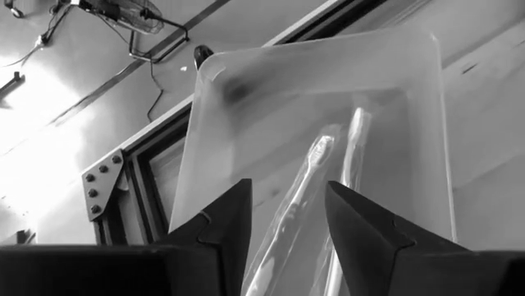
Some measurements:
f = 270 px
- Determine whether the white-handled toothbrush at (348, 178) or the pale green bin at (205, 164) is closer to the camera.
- the white-handled toothbrush
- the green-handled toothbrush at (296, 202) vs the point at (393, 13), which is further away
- the point at (393, 13)
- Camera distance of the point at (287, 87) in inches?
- 10.6 in
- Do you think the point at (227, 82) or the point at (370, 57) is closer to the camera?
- the point at (370, 57)
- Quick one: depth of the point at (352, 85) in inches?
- 9.9 in
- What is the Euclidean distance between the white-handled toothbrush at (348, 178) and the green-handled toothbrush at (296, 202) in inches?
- 1.9 in
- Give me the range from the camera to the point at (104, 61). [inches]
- 70.3 in
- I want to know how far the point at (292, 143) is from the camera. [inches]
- 10.2 in
